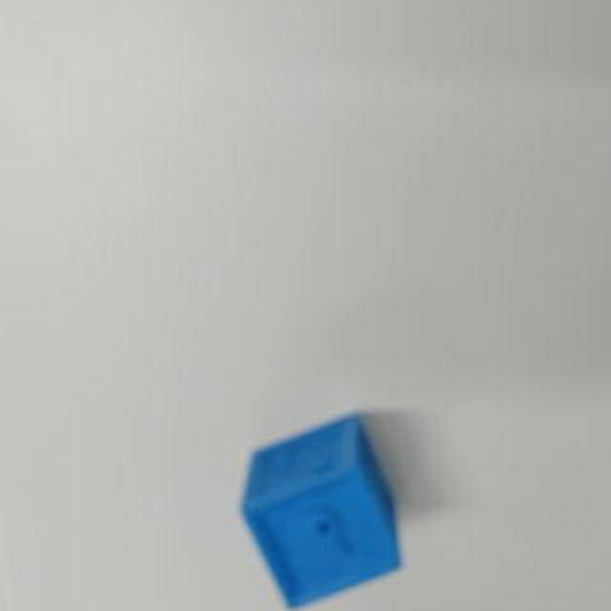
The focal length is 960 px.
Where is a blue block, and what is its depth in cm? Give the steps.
Pixel: (316, 506)
Endpoints: (292, 437), (348, 587)
Apparent size = √((348 - 292)² + (587 - 437)²) = 160 px
Real size ≈ 7.1 cm
Distance from the camera = focal length × real size / apparent size = 960 × 7.1 / 160 = 42.6 cm
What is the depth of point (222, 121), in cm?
41.0
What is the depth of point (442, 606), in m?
0.478
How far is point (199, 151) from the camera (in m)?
0.413
